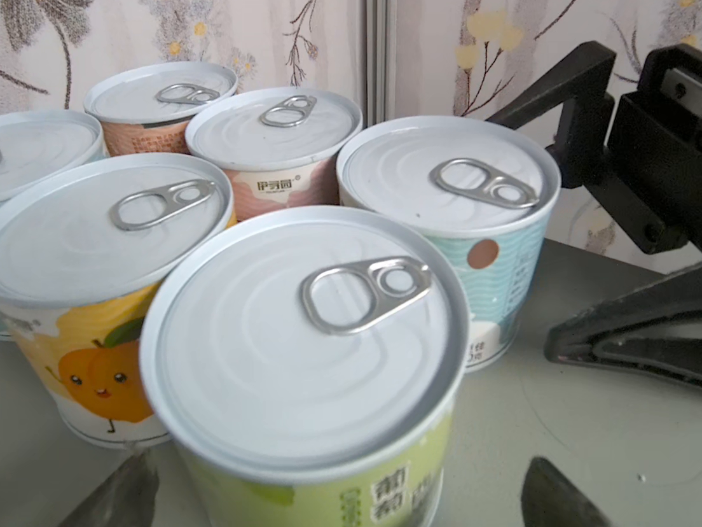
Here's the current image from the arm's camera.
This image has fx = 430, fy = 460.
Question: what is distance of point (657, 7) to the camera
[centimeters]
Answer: It's roughly 53cm from the lens.

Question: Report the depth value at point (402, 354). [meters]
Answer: About 0.09m from the camera.

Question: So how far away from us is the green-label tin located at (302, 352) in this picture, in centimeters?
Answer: Around 9cm.

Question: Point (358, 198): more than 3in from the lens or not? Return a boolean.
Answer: true

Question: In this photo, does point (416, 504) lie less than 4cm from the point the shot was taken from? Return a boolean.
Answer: false

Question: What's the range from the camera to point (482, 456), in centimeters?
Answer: It's 14cm away.

